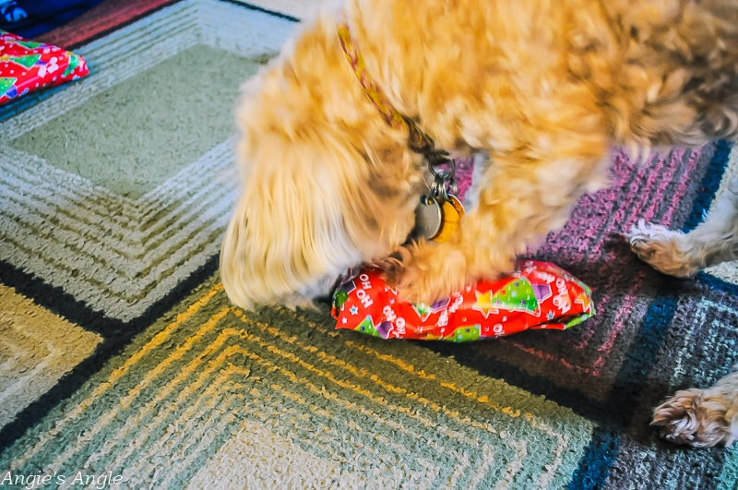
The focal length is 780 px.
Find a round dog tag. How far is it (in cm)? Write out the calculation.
Location: (449, 218)
Edge pixels: (441, 242), (456, 197)
Span in pixels = sqrt((456 - 441)^2 + (242 - 197)^2) = 47 px
Real span: about 3.3 cm
Depth = focal length * real span / span in pixels = 780 * 3.3 / 47 = 54.8 cm
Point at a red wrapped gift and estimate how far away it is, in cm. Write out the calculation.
Location: (467, 306)
Edge pixels: (332, 312), (590, 299)
Span in pixels = sqrt((590 - 332)^2 + (312 - 299)^2) = 258 px
Real span: about 17.2 cm
Depth = focal length * real span / span in pixels = 780 * 17.2 / 258 = 52.0 cm
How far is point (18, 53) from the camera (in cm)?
75.9
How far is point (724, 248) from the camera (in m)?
0.571
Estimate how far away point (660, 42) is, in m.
0.422
